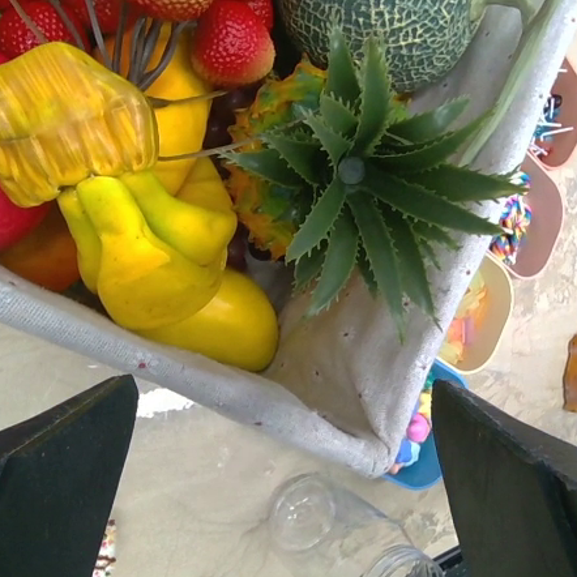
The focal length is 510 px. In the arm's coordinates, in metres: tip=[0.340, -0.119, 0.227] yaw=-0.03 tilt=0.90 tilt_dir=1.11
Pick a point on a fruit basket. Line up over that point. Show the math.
Fruit basket: at (169, 316)
Where the gripper would land: (228, 365)
Offset right in the image: about -0.015 m
Offset up in the image: about 0.017 m
Image right, in the arm's axes = (cos(yaw), sin(yaw)) = (cos(-0.03), sin(-0.03)) = (1.000, -0.030)
Image up, in the arm's axes = (-sin(yaw), cos(yaw)) = (0.030, 1.000)
Move = offset right * image right + offset up * image up = -0.015 * (1.000, -0.030) + 0.017 * (0.030, 1.000) = (-0.014, 0.017) m
Target = tip + move = (0.340, -0.119) + (-0.014, 0.017) = (0.326, -0.102) m
Distance to move = sqrt((-0.014)^2 + 0.017^2) = 0.022 m
Lined up before moving (within 0.02 m)? 0.022 >= 0.02, so no
